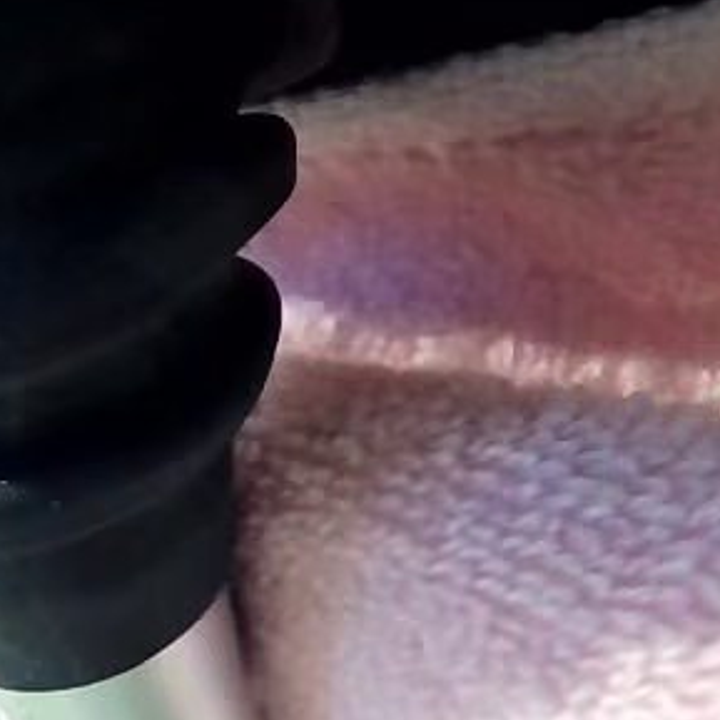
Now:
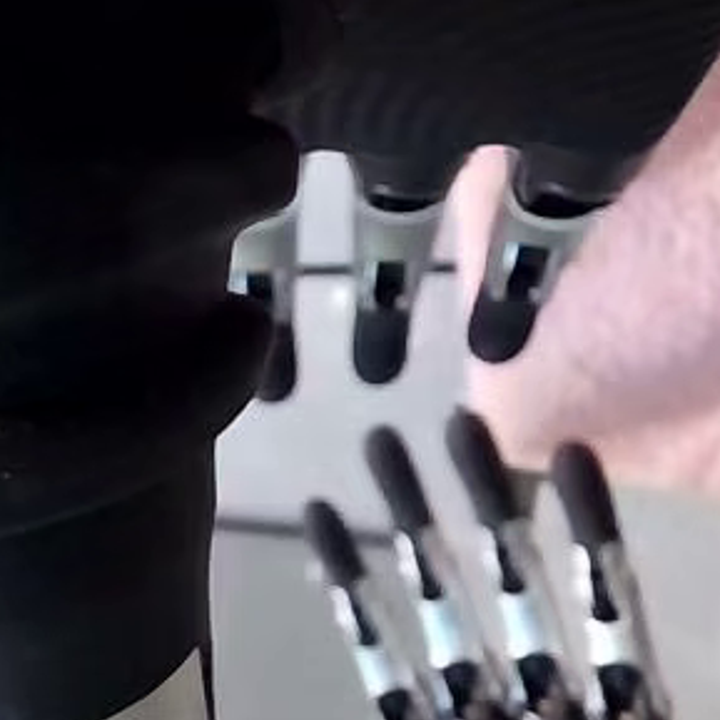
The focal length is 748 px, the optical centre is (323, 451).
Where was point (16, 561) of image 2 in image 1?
on the gripper
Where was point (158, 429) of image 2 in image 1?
on the gripper
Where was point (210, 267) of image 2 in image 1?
on the gripper
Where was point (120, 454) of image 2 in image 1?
on the gripper
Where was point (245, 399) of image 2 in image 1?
on the gripper
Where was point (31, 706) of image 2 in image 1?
on the gripper
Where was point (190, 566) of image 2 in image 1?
on the gripper
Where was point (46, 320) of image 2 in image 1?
on the gripper
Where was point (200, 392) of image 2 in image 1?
on the gripper
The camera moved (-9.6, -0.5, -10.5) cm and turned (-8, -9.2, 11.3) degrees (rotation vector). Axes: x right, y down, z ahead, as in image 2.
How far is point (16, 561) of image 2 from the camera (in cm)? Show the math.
In image 1: it moves with the camera, so can't triangulate
Estimated depth ≈ 6.5 cm
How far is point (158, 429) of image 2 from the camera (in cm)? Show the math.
In image 1: it moves with the camera, so can't triangulate
Estimated depth ≈ 6.2 cm
